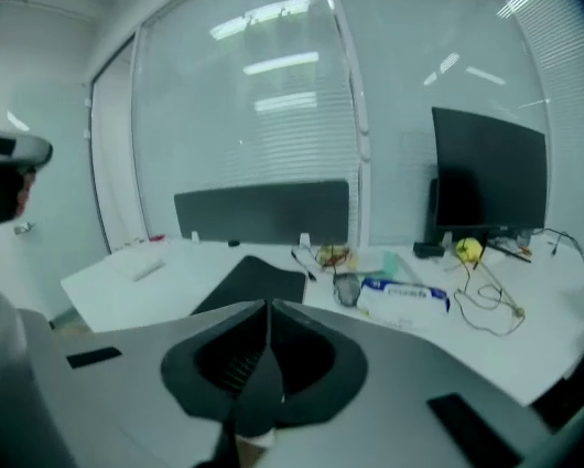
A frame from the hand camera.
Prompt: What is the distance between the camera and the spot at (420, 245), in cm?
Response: Looks like 44.6 cm.

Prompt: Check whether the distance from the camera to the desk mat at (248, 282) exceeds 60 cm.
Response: No.

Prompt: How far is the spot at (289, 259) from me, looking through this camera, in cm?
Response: About 56.1 cm.

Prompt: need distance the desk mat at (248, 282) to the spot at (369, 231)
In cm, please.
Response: Just about 46.8 cm.

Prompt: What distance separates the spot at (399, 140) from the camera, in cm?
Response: The spot at (399, 140) sits about 49.5 cm away.

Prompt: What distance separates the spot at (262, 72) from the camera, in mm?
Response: Close to 479 mm.

